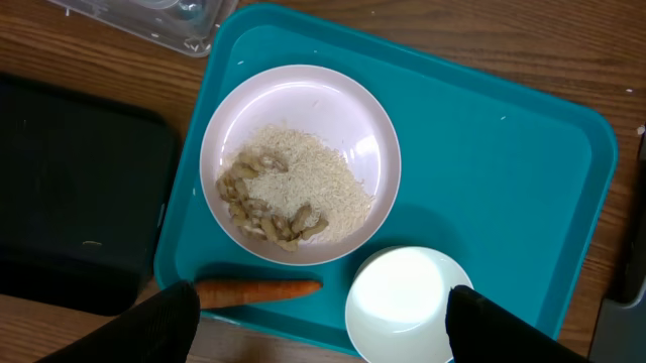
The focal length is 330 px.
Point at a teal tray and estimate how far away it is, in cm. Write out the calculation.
Location: (510, 150)
Edge pixels: (185, 144), (583, 261)
Span in the image = sqrt((583 - 185)^2 + (261 - 144)^2) = 415 px
True span: about 40.9 cm
Depth = focal length * true span / span in the image = 330 * 40.9 / 415 = 32.5 cm
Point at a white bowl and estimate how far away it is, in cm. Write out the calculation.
Location: (301, 97)
Edge pixels: (200, 165), (400, 165)
Span in the image = 400 - 200 = 200 px
True span: about 18.6 cm
Depth = focal length * true span / span in the image = 330 * 18.6 / 200 = 30.7 cm
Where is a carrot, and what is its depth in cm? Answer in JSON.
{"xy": [223, 292], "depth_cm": 30.1}
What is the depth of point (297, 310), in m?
0.332
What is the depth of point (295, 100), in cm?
31.3
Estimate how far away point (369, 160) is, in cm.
32.1
